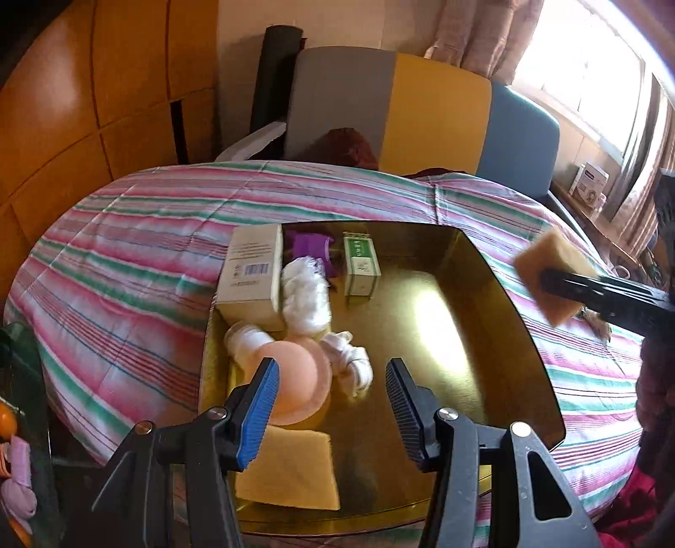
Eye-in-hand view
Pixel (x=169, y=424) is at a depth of 6.8 inches.
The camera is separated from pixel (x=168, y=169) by 20.2 inches.
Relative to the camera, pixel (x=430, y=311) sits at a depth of 11.0 inches.
